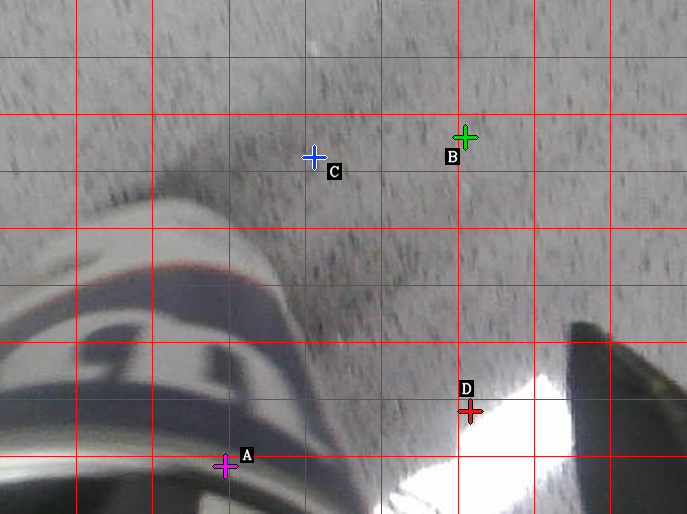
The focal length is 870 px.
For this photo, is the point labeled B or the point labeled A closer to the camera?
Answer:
The point labeled A
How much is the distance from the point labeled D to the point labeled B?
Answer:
9.1 centimeters
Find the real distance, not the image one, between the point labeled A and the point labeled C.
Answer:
19.3 centimeters
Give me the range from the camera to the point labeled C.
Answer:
29.1 centimeters
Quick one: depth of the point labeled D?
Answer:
28.3 centimeters
